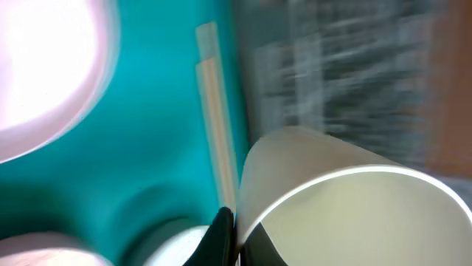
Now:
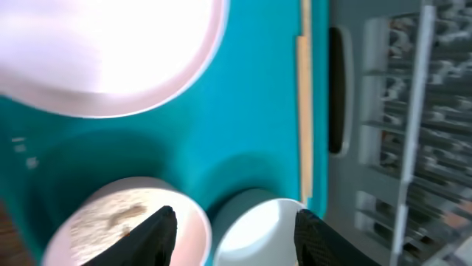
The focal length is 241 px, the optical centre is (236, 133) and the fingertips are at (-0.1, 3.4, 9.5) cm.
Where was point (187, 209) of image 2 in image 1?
[91, 264]
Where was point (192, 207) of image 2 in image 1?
[95, 262]
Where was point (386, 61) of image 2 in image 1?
[279, 84]
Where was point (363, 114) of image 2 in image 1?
[266, 127]
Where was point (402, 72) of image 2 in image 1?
[295, 92]
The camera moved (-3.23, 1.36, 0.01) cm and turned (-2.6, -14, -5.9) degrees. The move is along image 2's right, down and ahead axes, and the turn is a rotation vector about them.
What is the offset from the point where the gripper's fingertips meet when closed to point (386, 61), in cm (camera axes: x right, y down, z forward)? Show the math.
Same point in image 1: (279, 84)
Lens distortion: small
With the camera's turn undone = (279, 84) rotated by (2.6, 14, 5.9) degrees = (351, 76)
Shift in x = 351 - 386 = -35 px
Pixels from centre = 351 - 236 = 115 px
Depth = (focal length × move right - pixels from centre × move ahead) / shift = (241 × (-3.23) - 115 × 0.01) / (-35) = (-778.43 - 1.15) / (-35) = -779.58 / (-35) = 22.3 cm
Right of the camera ≈ 14.0 cm
Down from the camera ≈ -6.8 cm
From the fingertips = (right, down, depth) - fingertips = (14.0, -6.8, 22.3) - (-0.1, 3.4, 9.5) = (14.1, -10.2, 12.8) cm
Between the fingers? no
